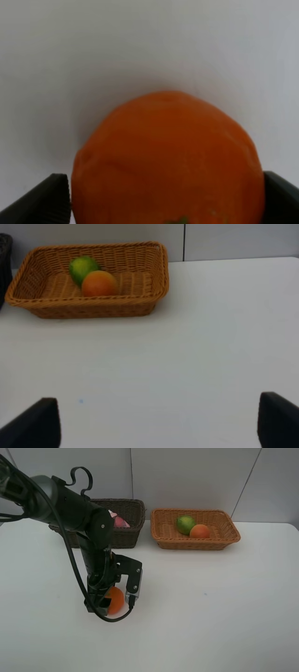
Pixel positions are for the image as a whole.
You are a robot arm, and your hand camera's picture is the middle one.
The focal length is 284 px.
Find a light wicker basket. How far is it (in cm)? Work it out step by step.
Position in the image: (88, 303)
Opposite edges: (10, 284), (169, 277)
Apparent size = √((169 − 10)² + (284 − 277)²) = 159 px
True size ≈ 29.4 cm
Distance from the camera = focal length × true size / apparent size = 284 × 29.4 / 159 = 52.5 cm
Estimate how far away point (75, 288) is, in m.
0.608
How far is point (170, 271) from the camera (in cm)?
64.8
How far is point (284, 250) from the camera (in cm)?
65.3
